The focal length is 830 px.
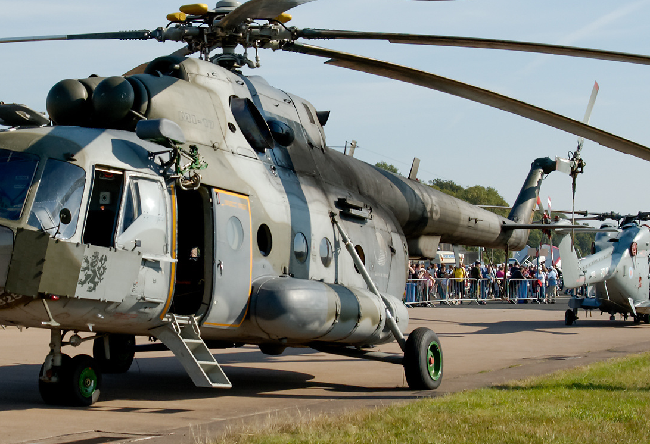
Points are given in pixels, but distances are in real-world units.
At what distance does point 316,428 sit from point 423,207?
7.32 m

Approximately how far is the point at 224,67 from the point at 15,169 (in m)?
3.65

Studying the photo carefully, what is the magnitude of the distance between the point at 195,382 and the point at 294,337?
4.77 feet

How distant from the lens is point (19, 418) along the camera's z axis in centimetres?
799

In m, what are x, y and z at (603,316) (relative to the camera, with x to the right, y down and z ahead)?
(9.44, 3.23, 28.72)

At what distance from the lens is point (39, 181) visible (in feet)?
25.5

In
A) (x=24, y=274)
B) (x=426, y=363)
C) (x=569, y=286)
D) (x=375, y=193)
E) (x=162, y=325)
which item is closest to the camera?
(x=24, y=274)

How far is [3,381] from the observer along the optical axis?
10.8 meters

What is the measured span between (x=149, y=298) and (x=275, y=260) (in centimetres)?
204

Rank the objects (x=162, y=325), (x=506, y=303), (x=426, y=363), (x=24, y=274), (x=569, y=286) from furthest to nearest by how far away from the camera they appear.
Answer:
(x=506, y=303)
(x=569, y=286)
(x=426, y=363)
(x=162, y=325)
(x=24, y=274)

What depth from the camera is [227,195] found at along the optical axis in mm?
9447

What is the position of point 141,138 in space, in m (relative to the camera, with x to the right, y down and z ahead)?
(-1.96, -0.89, 8.82)

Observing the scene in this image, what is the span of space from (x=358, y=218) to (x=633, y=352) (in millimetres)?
7270

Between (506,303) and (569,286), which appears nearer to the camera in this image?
(569,286)

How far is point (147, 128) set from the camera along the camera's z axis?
8.68 m

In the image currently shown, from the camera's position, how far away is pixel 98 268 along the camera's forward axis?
7.95 meters

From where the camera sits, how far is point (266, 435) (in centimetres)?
687

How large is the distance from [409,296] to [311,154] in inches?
840

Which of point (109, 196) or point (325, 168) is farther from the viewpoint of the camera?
point (325, 168)

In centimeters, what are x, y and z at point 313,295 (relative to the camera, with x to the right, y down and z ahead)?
(-14, 85, 966)

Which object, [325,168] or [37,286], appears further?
[325,168]

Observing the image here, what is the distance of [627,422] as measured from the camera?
25.7 feet

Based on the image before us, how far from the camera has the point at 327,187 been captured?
1165cm
